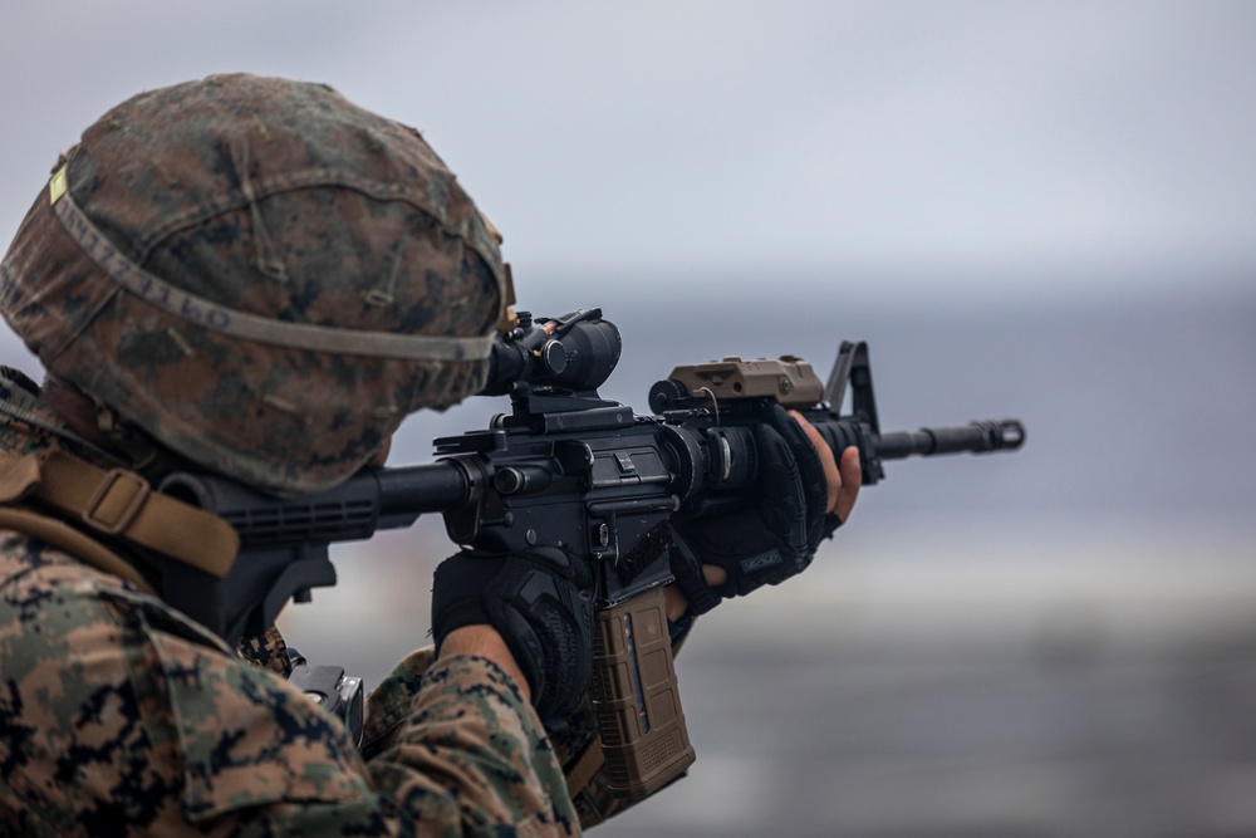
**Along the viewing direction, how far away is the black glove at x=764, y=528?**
4.6 ft

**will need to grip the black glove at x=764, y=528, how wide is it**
0.3 ft

